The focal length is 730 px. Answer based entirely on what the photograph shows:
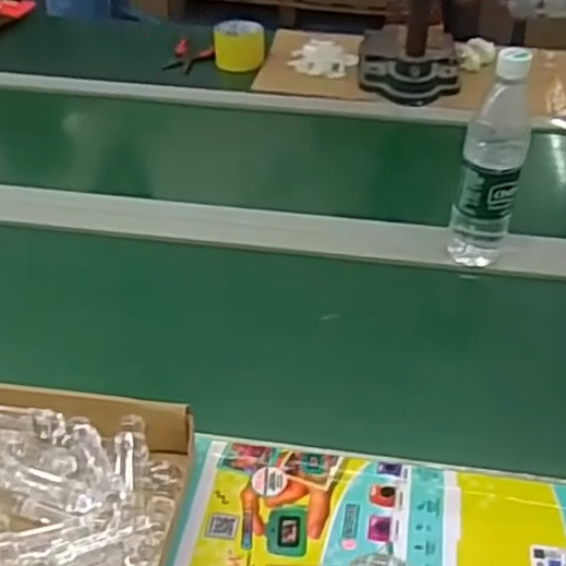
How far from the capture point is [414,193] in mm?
1462

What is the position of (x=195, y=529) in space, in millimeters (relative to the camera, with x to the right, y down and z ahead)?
(-68, 193, 554)

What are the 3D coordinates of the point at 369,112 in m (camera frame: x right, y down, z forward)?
(0.131, -0.249, 1.150)

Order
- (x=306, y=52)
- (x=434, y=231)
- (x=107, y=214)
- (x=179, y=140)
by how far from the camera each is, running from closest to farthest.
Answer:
(x=434, y=231)
(x=107, y=214)
(x=306, y=52)
(x=179, y=140)

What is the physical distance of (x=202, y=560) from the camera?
53.4 cm

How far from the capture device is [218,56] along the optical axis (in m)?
1.35

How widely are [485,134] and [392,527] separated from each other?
42.2 centimetres

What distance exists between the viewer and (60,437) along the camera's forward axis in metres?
0.59

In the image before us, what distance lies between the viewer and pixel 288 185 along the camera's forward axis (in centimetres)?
268.7

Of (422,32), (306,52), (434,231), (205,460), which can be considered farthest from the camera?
(306,52)

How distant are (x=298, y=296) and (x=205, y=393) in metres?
0.19

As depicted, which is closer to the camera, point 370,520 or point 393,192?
point 370,520

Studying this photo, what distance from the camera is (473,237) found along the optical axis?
814 millimetres

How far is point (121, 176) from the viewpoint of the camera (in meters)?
2.91

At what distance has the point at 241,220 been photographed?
1027 millimetres

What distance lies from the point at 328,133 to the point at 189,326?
62.81 inches

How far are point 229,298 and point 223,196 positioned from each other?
1.88 metres

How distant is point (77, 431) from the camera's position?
591 millimetres

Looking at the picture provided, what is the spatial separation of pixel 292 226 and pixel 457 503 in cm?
50.3

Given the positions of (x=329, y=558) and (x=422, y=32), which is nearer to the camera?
(x=329, y=558)

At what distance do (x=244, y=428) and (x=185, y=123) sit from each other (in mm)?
2010

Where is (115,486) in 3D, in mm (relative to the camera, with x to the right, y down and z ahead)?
(-130, 159, 556)

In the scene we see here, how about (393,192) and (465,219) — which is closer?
(465,219)
